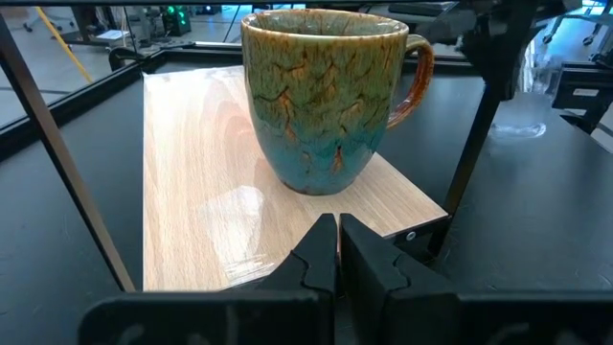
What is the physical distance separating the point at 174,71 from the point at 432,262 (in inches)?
24.37

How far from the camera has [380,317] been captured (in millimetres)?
62

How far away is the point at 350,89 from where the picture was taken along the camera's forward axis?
0.558ft

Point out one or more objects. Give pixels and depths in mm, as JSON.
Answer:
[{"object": "brown mug", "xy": [326, 96], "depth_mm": 170}]

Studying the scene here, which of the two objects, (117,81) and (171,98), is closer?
(171,98)

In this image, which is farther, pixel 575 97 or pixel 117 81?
pixel 575 97

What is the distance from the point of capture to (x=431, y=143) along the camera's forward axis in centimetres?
41.5

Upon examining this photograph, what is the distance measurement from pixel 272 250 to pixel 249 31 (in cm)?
12.8

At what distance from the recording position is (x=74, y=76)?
3387 millimetres

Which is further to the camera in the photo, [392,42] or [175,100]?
[175,100]

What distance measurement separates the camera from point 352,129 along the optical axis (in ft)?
0.61

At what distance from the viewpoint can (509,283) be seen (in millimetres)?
235

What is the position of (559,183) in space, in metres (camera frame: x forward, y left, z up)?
(0.343, -0.280, -0.009)

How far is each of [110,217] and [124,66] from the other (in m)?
0.43

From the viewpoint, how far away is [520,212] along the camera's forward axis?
0.30 metres

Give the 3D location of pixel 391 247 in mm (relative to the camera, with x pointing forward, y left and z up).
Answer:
(78, -21, -18)

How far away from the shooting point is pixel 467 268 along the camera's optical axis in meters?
0.24

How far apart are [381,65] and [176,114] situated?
26.2cm
